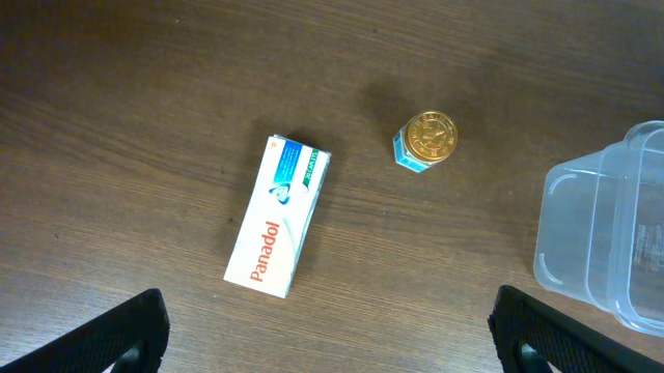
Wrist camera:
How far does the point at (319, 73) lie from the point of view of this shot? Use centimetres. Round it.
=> 31
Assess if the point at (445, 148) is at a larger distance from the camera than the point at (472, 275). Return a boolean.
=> false
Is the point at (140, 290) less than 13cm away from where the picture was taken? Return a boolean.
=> false
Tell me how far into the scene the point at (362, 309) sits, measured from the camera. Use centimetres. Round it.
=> 29
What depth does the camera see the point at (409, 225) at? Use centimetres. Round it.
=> 30
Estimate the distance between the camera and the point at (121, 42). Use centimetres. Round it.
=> 31
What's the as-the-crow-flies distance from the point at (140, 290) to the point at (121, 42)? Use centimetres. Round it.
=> 22
